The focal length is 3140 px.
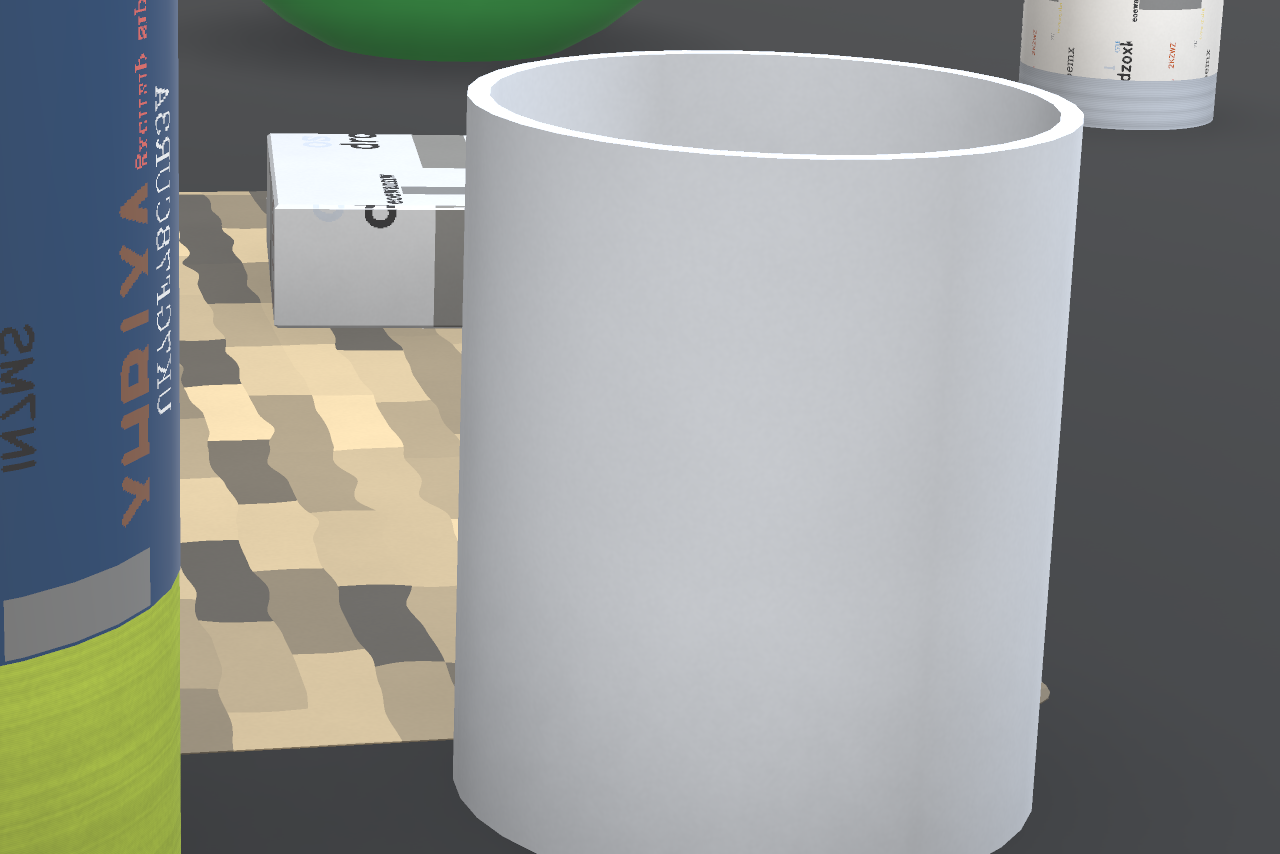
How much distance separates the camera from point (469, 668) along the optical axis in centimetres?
42.2

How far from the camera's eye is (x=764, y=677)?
395 millimetres

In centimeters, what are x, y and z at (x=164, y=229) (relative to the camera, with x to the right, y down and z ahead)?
(-5.7, -2.3, 37.4)

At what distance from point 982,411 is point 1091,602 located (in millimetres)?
133

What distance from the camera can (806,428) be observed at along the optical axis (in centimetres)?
38.6

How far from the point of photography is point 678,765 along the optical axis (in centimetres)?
39.9

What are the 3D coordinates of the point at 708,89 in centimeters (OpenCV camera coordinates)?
(1.0, -4.9, 45.2)

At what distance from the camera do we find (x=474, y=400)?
0.412m

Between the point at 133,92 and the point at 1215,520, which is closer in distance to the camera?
the point at 133,92

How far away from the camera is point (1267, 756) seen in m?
0.457

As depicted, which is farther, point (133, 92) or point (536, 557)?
point (536, 557)

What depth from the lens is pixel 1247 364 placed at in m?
0.678

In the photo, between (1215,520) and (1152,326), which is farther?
(1152,326)

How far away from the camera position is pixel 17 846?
367mm

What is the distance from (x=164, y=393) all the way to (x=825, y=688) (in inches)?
3.56

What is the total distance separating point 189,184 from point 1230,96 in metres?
0.366

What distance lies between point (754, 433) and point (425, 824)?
77 mm
